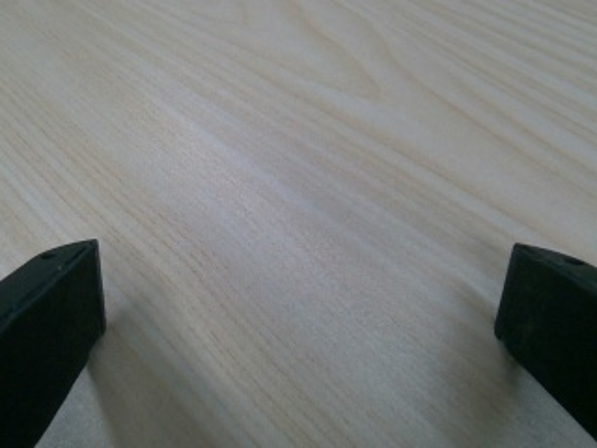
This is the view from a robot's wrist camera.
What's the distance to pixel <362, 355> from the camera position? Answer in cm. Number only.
9.6
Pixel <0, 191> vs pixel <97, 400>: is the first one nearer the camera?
no
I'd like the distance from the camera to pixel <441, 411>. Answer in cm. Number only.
9.2
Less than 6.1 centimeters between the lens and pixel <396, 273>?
no
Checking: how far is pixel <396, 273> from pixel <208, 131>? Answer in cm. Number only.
6.8
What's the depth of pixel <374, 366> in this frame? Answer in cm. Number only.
9.5
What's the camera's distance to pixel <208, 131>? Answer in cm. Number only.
12.2
